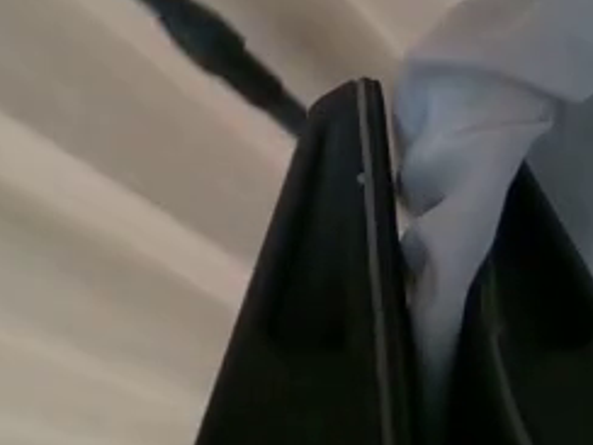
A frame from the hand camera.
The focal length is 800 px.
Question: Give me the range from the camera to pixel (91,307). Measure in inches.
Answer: About 37.8 in

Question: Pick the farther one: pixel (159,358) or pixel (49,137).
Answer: Pixel (159,358)

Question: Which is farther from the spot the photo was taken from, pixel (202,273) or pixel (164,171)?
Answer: Pixel (202,273)

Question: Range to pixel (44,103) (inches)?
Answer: About 28.1 in

